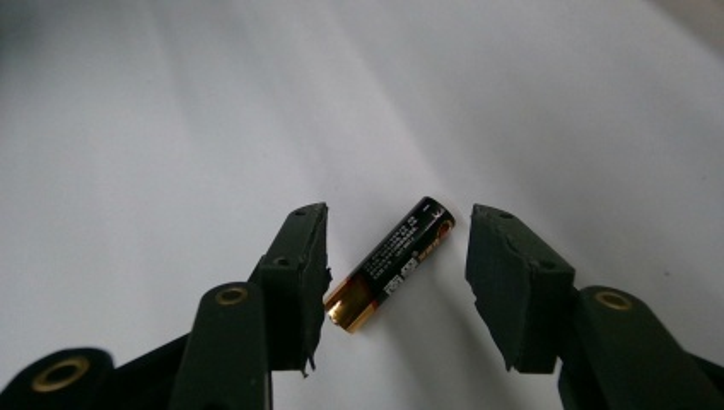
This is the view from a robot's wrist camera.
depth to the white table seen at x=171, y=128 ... 169mm
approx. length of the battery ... 49mm
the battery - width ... 13mm
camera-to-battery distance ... 114mm
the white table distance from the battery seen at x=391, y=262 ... 123mm
